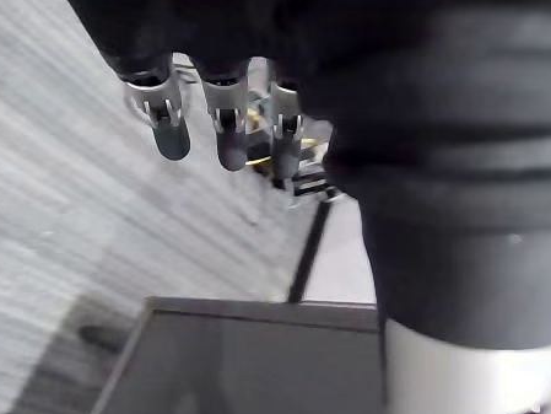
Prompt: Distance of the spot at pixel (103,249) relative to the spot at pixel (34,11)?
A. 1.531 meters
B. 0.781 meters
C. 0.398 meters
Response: C.

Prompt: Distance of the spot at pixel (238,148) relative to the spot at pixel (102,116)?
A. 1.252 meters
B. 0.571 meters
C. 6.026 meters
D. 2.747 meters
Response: B.

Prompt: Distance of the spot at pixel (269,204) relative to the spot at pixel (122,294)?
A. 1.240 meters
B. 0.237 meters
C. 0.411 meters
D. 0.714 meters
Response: C.

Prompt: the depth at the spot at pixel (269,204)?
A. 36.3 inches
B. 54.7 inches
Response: A.

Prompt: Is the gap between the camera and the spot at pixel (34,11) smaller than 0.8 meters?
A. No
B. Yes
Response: B.

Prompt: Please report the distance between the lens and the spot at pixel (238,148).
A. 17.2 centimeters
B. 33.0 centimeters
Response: A.

